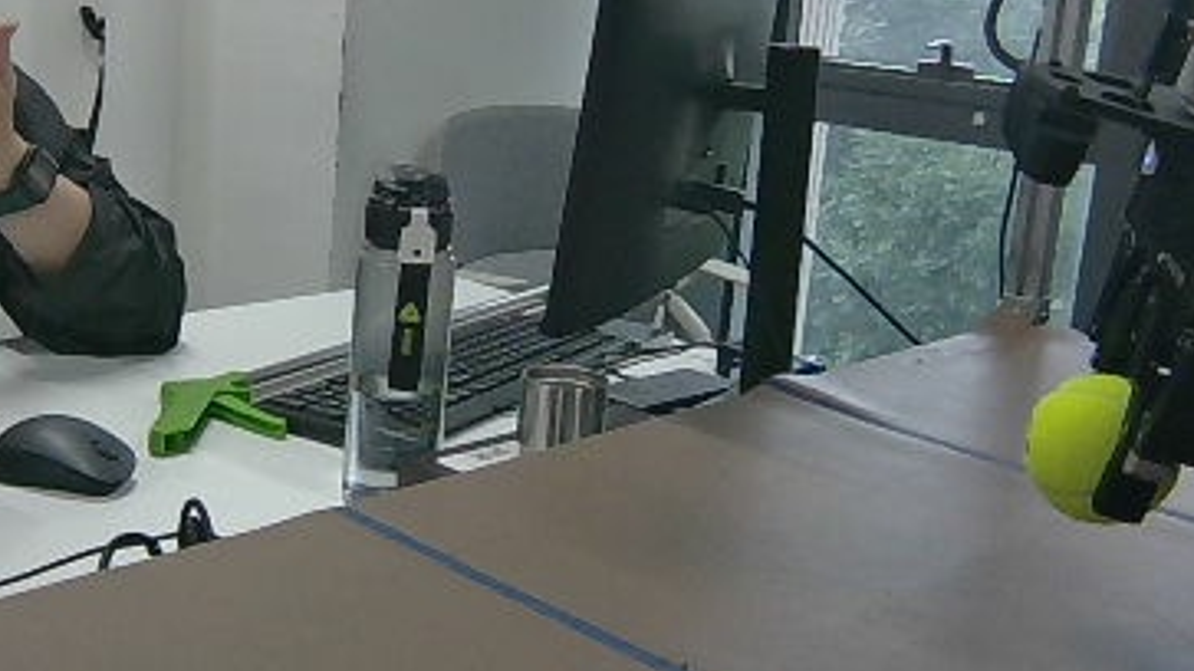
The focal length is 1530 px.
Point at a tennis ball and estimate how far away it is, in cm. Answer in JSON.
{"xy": [1073, 432], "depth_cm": 65.3}
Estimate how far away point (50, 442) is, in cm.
106.7
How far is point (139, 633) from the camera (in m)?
0.634
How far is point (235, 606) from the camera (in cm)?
66.6
